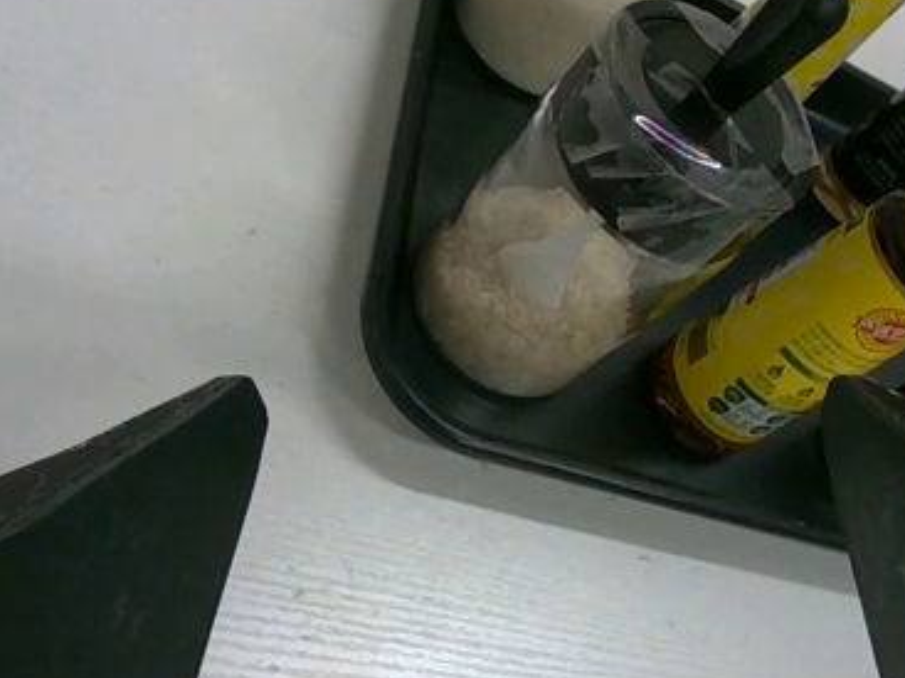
tcp to the slim yellow-labelled bottle at column 886, row 279 along the approach axis, how far
No need to be exact. 78 millimetres
tcp to the black tray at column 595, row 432 along the approach axis, how far
No need to be exact. 75 millimetres
How far apart sideways are the gripper tips and the slim yellow-labelled bottle at column 886, row 279, and in what direction? No need to be exact. right 87 millimetres
Determine whether the black tray is positioned to the right of the gripper in the frame. Write 1 for yes and 0 for no. 1
